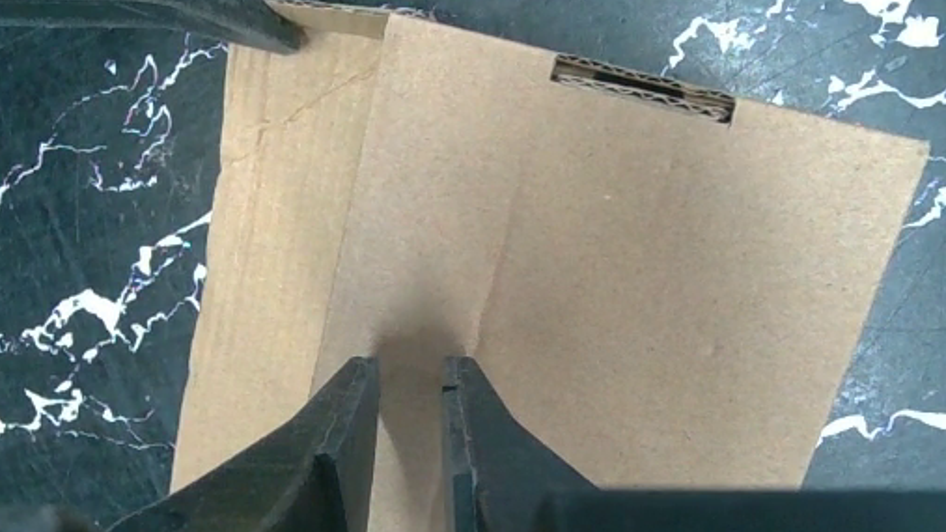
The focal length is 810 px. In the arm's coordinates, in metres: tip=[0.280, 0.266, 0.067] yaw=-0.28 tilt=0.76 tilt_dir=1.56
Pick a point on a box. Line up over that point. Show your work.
Box: pixel (519, 206)
Where the gripper would land: (408, 370)
Offset right in the image ≈ 0.020 m
Offset up in the image ≈ 0.031 m
Image right, in the arm's axes = (cos(yaw), sin(yaw)) = (cos(-0.28), sin(-0.28)) = (0.961, -0.276)
Image up, in the arm's axes = (-sin(yaw), cos(yaw)) = (0.276, 0.961)
Move = offset right × image right + offset up × image up = 0.020 × (0.961, -0.276) + 0.031 × (0.276, 0.961) = (0.028, 0.024) m
New position = tip + move = (0.280, 0.266) + (0.028, 0.024) = (0.308, 0.290) m
Distance to move = √(0.028² + 0.024²) = 0.037 m
Lined up before the move (within 0.02 m)? 0.037 ≥ 0.02, so no
